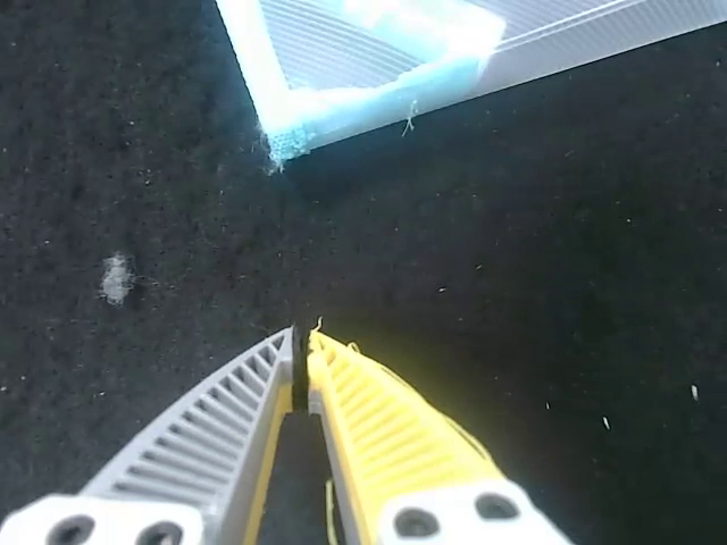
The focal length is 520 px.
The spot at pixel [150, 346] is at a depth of 15 cm.
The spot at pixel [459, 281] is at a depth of 15 cm.
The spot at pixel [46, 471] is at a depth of 14 cm.
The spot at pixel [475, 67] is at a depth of 15 cm.
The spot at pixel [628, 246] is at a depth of 16 cm.
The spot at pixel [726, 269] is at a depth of 15 cm.
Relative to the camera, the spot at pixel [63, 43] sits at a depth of 17 cm.
